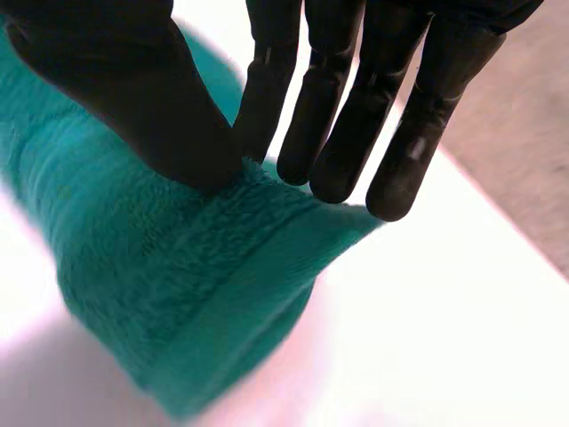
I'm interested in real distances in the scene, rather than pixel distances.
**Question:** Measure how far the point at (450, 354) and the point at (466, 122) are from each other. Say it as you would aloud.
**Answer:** forty-two centimetres

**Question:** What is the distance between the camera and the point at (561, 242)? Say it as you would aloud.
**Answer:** fifty-five centimetres

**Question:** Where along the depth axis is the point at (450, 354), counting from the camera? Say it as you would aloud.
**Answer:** thirty centimetres

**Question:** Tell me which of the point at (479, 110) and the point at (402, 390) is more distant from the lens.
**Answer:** the point at (479, 110)

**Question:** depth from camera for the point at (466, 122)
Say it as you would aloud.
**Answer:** fifty-eight centimetres

